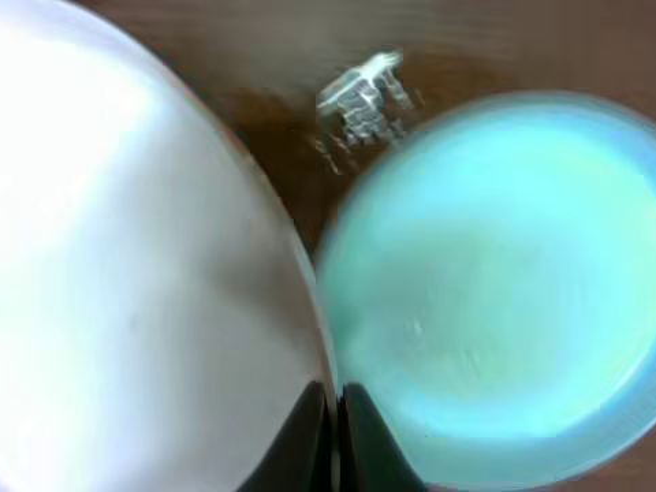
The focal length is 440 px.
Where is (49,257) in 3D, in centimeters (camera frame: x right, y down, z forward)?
(-7.9, 0.3, 12.7)

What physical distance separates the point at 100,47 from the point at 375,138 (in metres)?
0.119

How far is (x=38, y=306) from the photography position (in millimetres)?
131

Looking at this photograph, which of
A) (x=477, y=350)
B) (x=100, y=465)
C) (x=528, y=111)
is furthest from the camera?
(x=477, y=350)

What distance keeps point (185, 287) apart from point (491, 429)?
187mm

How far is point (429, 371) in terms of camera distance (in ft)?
0.720

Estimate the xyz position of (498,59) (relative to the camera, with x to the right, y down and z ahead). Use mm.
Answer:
(75, -82, 192)

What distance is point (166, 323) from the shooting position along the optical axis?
0.118 metres

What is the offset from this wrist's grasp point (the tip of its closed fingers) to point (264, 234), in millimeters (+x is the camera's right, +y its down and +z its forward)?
(-16, -37, 10)

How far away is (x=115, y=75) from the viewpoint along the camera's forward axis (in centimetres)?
10.8

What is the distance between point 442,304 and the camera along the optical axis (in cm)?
21.1

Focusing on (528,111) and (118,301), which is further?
(528,111)

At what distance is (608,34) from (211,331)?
0.207m

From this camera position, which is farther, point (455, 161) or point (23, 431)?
point (455, 161)

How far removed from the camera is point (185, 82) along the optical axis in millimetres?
189

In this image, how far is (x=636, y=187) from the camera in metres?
0.191

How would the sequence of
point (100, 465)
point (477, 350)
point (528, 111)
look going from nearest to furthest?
point (100, 465) → point (528, 111) → point (477, 350)

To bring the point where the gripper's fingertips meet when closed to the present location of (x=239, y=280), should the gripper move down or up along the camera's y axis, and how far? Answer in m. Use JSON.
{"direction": "up", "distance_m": 0.026}

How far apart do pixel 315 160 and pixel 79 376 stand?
12.3cm

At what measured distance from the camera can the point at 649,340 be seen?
0.710 ft

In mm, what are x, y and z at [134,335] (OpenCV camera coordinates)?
(-53, 24, 121)

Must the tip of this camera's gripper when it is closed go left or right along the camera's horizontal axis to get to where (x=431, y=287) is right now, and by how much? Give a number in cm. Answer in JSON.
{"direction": "right", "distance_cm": 4.8}

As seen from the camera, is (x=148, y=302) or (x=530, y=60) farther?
(x=530, y=60)

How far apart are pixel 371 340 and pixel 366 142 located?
93 mm

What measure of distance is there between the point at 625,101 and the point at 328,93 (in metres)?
0.136

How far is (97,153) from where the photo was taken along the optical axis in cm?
11.5

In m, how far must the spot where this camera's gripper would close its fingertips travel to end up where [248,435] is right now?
0.033
